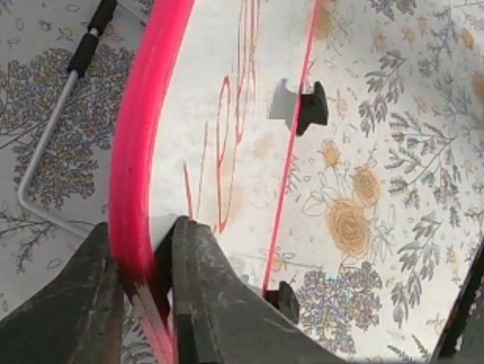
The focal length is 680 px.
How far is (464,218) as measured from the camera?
578 millimetres

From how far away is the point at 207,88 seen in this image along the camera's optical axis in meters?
0.159

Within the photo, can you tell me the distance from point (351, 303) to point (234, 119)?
0.948ft

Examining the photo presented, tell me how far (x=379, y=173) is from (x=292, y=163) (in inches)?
3.61

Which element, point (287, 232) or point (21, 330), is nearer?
point (21, 330)

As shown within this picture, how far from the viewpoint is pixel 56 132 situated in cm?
36.3

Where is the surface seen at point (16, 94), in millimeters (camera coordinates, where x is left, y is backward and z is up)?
(123, -353, 47)

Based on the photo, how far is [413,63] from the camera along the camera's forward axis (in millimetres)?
601

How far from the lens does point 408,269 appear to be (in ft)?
1.683

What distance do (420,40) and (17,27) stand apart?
15.14 inches

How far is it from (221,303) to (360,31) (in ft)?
1.648

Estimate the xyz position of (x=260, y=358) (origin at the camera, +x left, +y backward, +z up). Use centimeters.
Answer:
(-0.2, -7.7, -2.0)

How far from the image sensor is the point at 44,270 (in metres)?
0.334

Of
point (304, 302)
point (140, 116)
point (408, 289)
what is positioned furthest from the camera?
point (408, 289)

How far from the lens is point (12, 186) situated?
0.337 meters

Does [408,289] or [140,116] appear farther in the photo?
[408,289]

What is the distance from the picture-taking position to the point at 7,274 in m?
0.322
